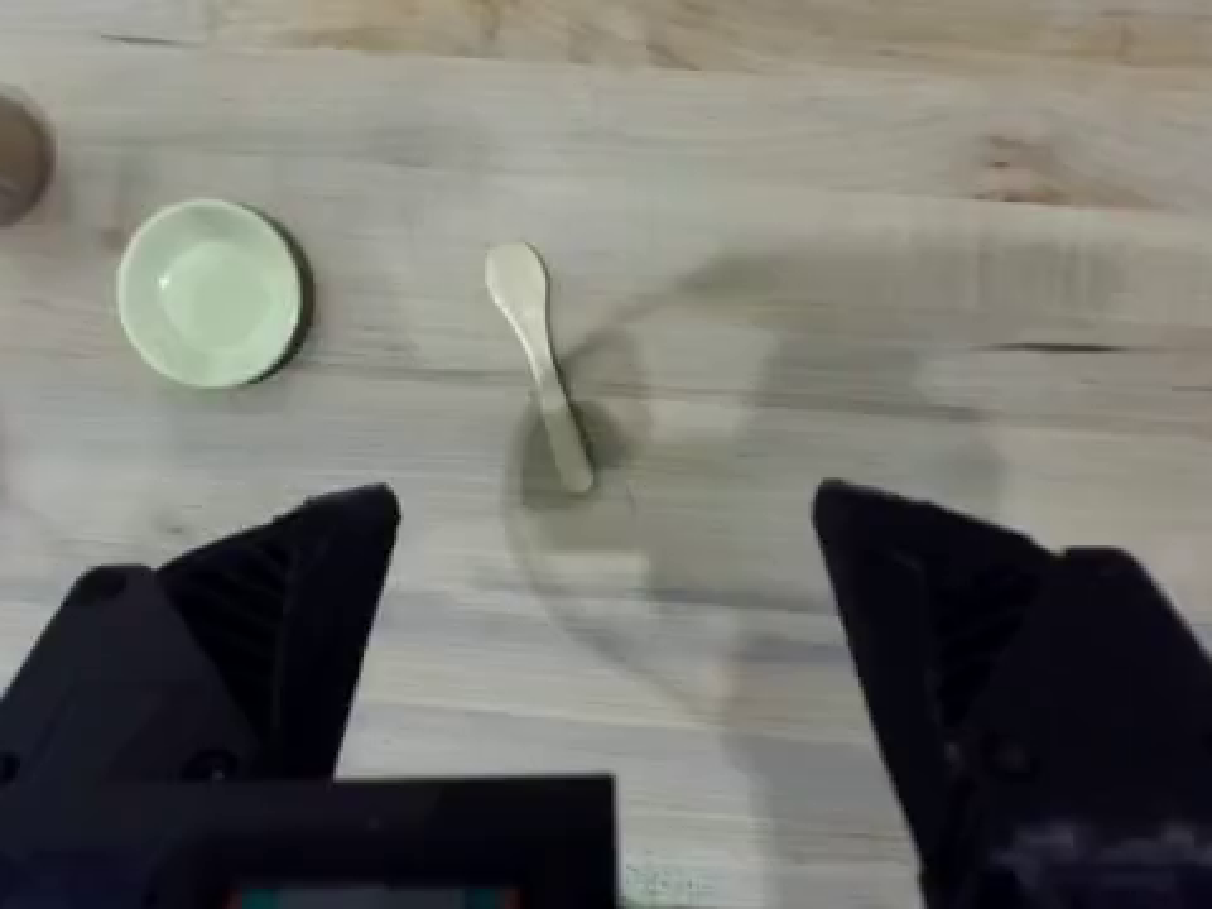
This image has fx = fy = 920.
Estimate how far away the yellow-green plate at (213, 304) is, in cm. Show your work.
Actual size ≈ 7.9 cm
Edges: (209, 200), (209, 387)
Apparent size = 387 - 200 = 187 px
Depth = focal length × actual size / apparent size = 920 × 7.9 / 187 = 38.9 cm
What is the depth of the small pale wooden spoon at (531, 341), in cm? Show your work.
Actual size ≈ 10.8 cm
Edges: (508, 246), (569, 491)
Apparent size = √((569 - 508)² + (491 - 246)²) = 252 px
Depth = focal length × actual size / apparent size = 920 × 10.8 / 252 = 39.4 cm
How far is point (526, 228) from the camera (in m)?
0.391
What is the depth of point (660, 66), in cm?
38.1
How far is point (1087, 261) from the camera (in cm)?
38.2
